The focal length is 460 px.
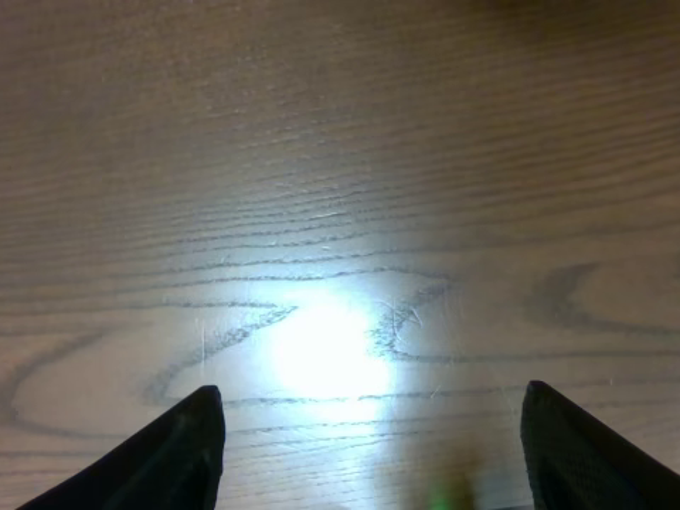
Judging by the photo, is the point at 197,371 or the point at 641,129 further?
the point at 197,371

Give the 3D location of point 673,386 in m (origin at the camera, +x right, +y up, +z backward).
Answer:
(0.197, -0.078, -0.257)

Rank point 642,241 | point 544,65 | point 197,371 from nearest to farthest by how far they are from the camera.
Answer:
1. point 544,65
2. point 642,241
3. point 197,371

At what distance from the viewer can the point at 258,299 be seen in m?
0.257

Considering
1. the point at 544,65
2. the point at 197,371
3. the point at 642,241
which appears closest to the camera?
the point at 544,65

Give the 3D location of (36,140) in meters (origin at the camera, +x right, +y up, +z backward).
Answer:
(-0.150, 0.057, -0.236)

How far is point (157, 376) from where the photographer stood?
10.90 inches

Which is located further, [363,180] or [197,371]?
[197,371]

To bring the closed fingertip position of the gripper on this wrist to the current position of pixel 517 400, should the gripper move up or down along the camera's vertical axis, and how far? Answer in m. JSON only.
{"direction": "down", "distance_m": 0.052}

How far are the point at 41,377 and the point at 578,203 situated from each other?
31.9cm

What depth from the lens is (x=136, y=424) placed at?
0.948ft

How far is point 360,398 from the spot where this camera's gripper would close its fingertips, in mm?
186

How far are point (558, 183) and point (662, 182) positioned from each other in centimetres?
5.3

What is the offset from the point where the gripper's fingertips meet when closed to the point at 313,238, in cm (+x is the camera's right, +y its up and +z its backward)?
(-1.9, 4.3, -14.8)

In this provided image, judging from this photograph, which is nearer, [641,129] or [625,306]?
[641,129]

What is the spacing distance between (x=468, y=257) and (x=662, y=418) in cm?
16.3

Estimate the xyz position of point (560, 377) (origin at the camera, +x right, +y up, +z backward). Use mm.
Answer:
(129, -72, -260)

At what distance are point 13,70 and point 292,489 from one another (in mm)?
279

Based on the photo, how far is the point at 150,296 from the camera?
0.260m

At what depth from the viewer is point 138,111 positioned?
0.228m

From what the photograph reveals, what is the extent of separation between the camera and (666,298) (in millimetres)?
240

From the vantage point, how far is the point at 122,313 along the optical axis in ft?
0.869

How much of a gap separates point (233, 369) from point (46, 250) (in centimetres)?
11.9

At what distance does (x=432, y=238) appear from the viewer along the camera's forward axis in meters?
0.239

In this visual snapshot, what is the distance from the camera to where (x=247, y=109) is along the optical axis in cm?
22.4

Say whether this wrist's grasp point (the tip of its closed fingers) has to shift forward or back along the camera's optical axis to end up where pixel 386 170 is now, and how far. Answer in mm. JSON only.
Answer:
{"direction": "forward", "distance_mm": 135}

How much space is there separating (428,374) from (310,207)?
4.65 inches
